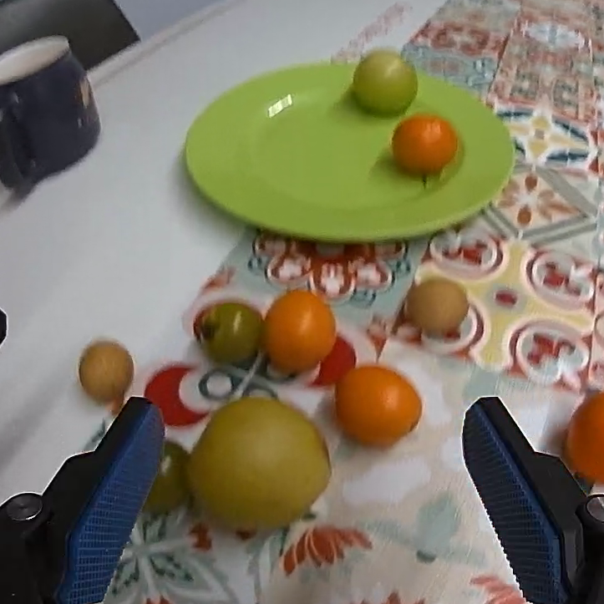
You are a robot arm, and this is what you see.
Input: Which is more compact in actual size, the large yellow-green fruit at x=256, y=470 or the dark blue mug?
Output: large yellow-green fruit
Input: in terms of distance from the camera, is the large yellow-green fruit at x=256, y=470 farther or closer than the green apple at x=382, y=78?
Output: closer
Input: To get the green apple over to the dark blue mug, would it have to go right or left in the image?
Output: left
Input: Toward the dark blue mug: must the orange at x=378, y=406 shift left or right in the frame?
Output: left
Input: Which direction, right or left, gets the large yellow-green fruit at x=256, y=470 over to the orange at x=378, y=406?
Output: right
Input: Which direction in the image, down or up, should the orange at x=378, y=406 be moved toward the dark blue mug?
Output: up
